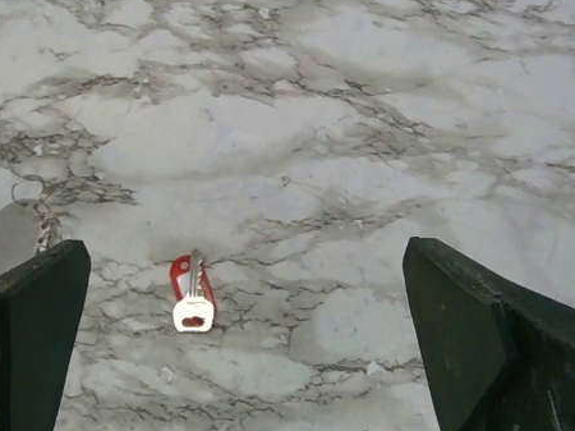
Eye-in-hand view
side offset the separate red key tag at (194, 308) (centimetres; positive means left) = 4
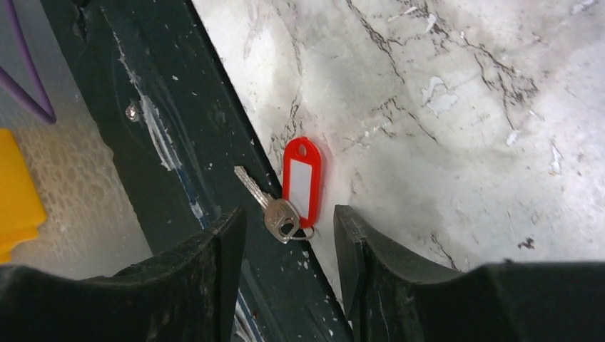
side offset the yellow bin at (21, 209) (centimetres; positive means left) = 26
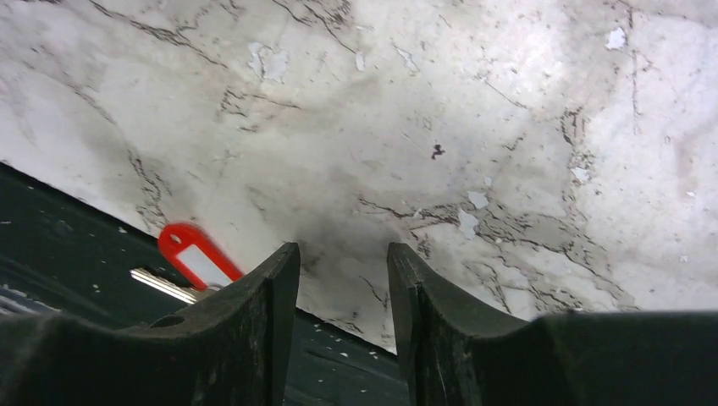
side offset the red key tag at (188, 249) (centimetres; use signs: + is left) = 7
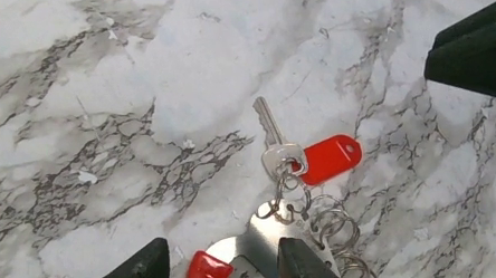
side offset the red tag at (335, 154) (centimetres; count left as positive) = -6
